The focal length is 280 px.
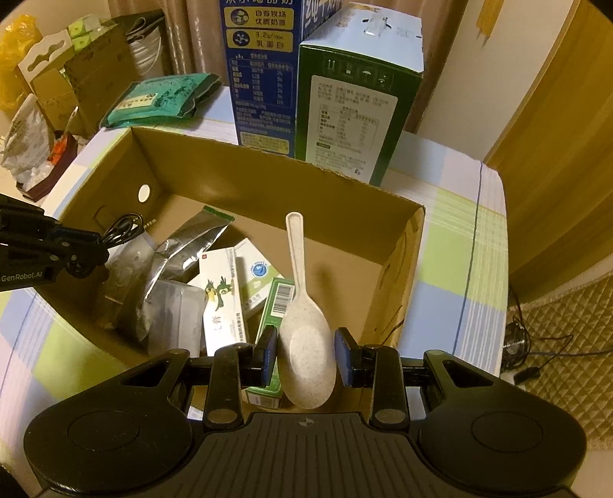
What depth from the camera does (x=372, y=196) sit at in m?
0.241

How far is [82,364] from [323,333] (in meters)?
0.337

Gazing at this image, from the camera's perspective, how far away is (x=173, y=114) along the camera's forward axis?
39.9 cm

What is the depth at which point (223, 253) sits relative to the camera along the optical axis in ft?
0.936

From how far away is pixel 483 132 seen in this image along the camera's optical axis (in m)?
0.459

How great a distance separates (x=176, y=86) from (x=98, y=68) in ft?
2.543

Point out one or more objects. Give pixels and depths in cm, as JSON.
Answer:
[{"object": "white plastic spoon", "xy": [302, 326], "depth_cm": 13.7}, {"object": "open cardboard box", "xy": [267, 184], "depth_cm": 28.1}]

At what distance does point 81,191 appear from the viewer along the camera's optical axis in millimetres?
227

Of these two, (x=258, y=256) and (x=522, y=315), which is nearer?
(x=258, y=256)

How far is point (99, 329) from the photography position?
0.226 m

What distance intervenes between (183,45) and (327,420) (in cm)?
163.4

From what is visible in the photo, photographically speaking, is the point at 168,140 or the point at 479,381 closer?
the point at 479,381

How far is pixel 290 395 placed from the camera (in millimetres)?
129

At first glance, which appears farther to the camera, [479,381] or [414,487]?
[479,381]

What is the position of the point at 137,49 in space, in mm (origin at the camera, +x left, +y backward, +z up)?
(763, -863, 976)

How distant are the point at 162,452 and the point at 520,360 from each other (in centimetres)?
81.0

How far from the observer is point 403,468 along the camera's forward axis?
0.040 meters

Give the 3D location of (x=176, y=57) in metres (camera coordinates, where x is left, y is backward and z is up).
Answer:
(0.683, -1.118, 1.089)
